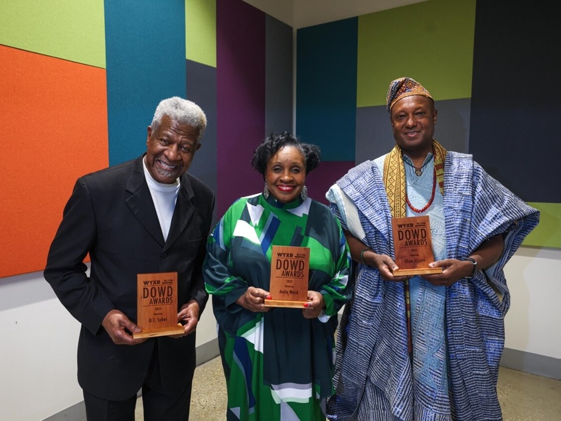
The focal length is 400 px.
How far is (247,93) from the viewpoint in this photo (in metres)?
3.33

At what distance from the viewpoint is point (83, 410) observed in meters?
2.31

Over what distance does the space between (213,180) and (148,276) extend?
185cm

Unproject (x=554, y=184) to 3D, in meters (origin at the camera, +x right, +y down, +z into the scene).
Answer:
(1.89, -0.18, 2.74)

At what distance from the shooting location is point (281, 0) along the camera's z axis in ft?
12.0

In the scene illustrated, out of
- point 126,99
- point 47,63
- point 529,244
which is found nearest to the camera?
point 47,63

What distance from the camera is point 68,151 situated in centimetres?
208

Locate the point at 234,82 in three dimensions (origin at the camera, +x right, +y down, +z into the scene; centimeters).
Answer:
(-37, -104, 319)

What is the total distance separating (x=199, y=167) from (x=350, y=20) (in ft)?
6.29

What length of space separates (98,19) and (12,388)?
1979 mm

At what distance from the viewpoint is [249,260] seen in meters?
1.49

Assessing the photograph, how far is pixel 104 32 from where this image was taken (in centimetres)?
222

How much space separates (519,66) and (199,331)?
3.02 m

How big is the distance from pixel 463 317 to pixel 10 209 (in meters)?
2.08

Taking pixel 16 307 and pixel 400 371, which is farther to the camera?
pixel 16 307

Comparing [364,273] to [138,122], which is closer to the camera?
[364,273]

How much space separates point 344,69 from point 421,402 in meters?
2.81

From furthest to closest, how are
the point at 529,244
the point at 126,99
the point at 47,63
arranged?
the point at 529,244
the point at 126,99
the point at 47,63

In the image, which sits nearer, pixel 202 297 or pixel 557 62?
pixel 202 297

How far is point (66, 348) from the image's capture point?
7.21 ft

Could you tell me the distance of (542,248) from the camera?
285 centimetres

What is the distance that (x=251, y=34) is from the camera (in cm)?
333

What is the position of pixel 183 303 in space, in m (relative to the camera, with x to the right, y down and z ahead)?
(-0.36, 0.34, 1.47)
